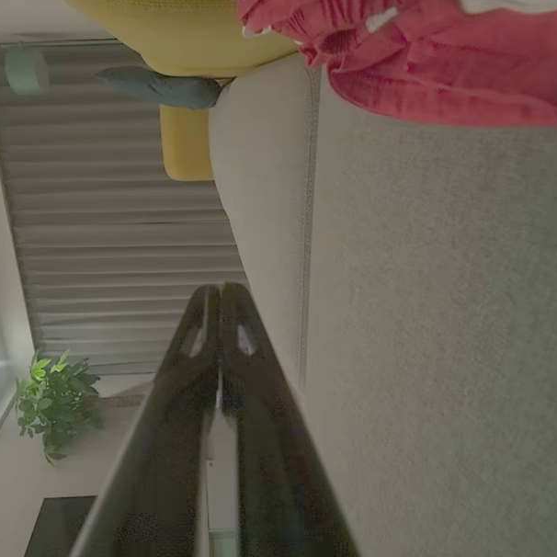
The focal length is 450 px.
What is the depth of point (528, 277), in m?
0.152
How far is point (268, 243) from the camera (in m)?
0.790
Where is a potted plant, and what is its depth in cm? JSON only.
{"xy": [58, 415], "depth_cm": 358.3}
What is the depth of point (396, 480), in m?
0.253
